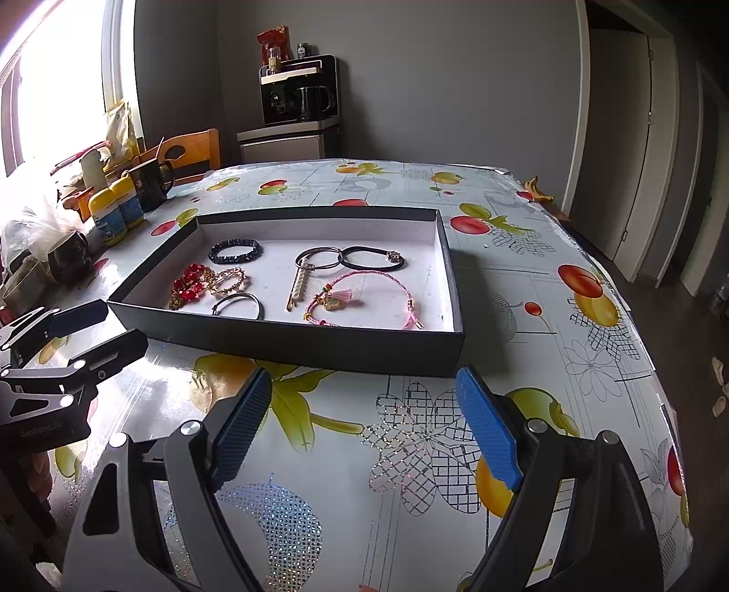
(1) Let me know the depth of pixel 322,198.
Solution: Approx. 42 centimeters
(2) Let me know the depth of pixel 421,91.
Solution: Approx. 106 centimeters
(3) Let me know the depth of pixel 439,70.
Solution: Approx. 97 centimeters
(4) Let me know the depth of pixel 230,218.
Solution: Approx. 30 centimeters
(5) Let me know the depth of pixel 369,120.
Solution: Approx. 121 centimeters
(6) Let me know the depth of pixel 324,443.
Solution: Approx. 14 centimeters
